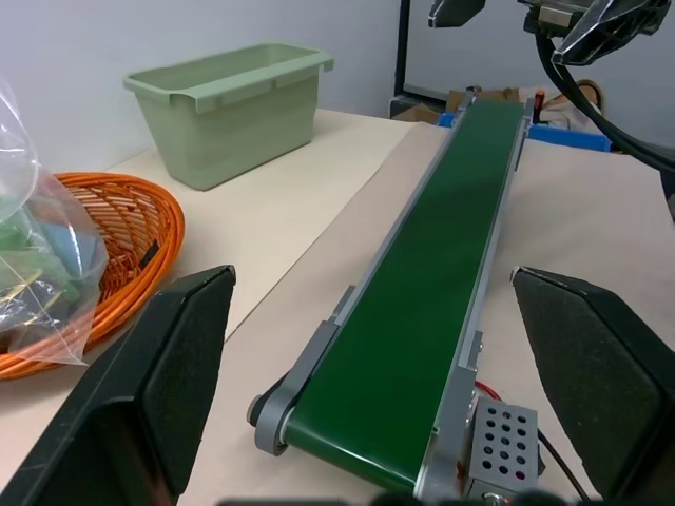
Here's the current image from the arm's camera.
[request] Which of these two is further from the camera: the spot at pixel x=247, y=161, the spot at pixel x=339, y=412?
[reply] spot at pixel x=247, y=161
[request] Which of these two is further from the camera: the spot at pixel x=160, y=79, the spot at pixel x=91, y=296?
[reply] spot at pixel x=160, y=79
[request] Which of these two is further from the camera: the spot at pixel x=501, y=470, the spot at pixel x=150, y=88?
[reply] spot at pixel x=150, y=88
